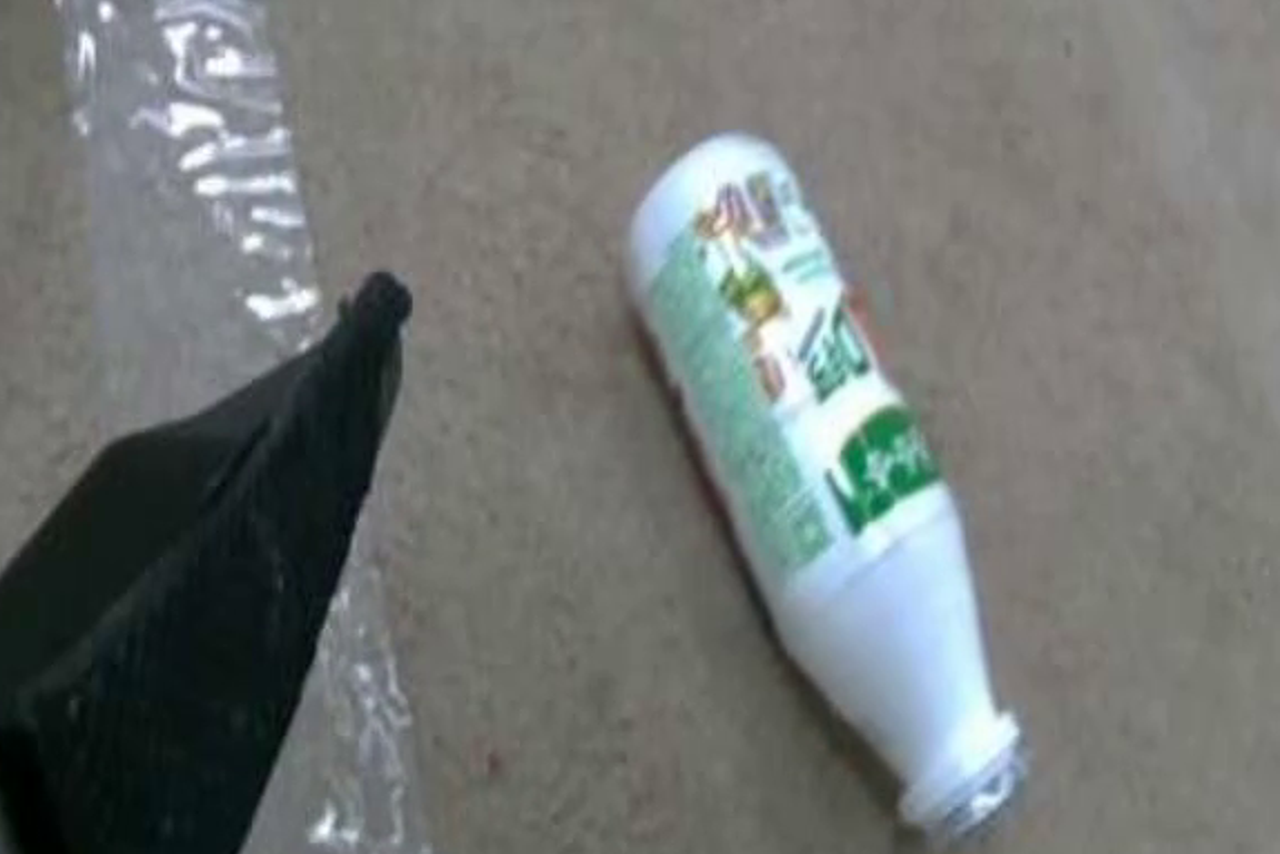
In reality, the bottle at pixel (812,451) is 5.2 cm wide.
The distance between the lens and the bottle at pixel (812,451) is 26.8 cm.
